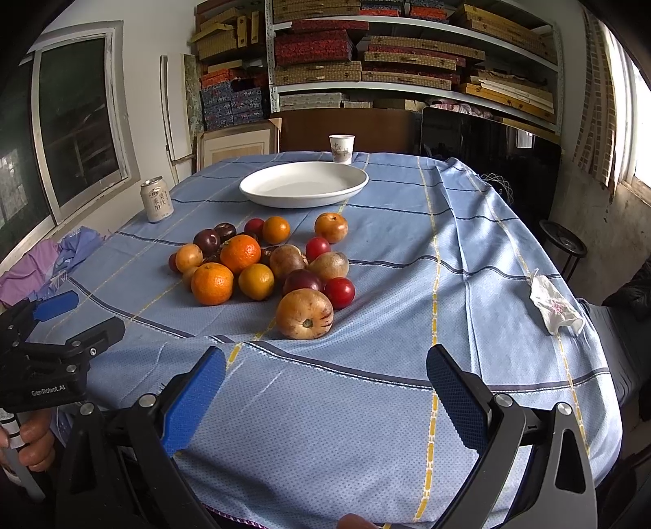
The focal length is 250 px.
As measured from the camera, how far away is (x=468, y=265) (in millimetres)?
292

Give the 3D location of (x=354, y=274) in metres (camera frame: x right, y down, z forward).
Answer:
(0.031, -0.004, 0.290)

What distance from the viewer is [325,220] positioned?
32.5 centimetres

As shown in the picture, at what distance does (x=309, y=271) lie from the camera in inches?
9.93

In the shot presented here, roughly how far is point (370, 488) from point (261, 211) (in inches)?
17.16

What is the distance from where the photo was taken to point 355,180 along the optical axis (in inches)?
19.71

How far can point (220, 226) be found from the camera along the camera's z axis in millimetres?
357

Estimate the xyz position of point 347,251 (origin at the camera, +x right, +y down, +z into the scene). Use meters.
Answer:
(0.027, -0.034, 0.326)

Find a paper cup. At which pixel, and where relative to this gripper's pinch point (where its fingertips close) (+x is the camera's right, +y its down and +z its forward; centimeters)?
(342, 149), offset (4.2, -39.9, 51.1)

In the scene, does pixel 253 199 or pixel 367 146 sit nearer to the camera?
pixel 253 199

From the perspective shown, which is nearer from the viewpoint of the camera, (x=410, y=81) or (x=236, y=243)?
(x=236, y=243)

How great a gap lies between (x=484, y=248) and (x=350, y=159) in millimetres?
493

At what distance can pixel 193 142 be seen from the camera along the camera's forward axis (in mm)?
1471

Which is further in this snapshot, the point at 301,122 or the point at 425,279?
the point at 301,122

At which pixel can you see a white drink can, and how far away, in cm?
[157,200], 41.9 cm

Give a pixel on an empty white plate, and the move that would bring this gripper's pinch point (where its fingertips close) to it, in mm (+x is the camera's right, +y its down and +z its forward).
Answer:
[304, 183], offset (-52, -247, 405)

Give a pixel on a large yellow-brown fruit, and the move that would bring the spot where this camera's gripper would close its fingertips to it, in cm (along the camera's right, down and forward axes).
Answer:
[305, 313], offset (-1.8, -0.8, 6.4)

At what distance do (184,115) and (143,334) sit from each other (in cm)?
183.4

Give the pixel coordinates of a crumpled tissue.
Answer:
(554,305)

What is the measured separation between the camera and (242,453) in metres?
0.117

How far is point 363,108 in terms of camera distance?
1.227 m

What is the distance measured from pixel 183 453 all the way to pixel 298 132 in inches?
64.38
